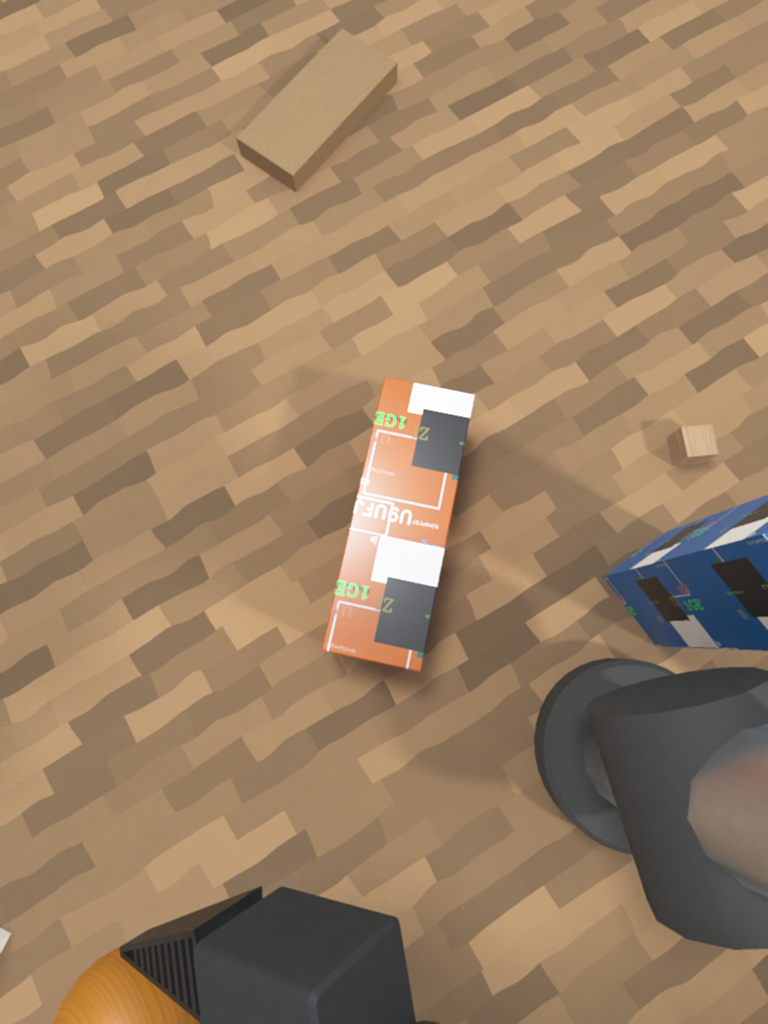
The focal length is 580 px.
By my estimate, the cube at [692, 445] is 48.1 centimetres from the camera.
Seen from the camera, the point at [747, 257] lies at a depth of 54.8 centimetres.
The straight-line distance between the point at [424, 69] and the box at [399, 525] is 50.1 centimetres.
The box at [399, 525] has a depth from the camera of 41.3 centimetres.
The scene depth at the point at [663, 970] is 42.4 centimetres.
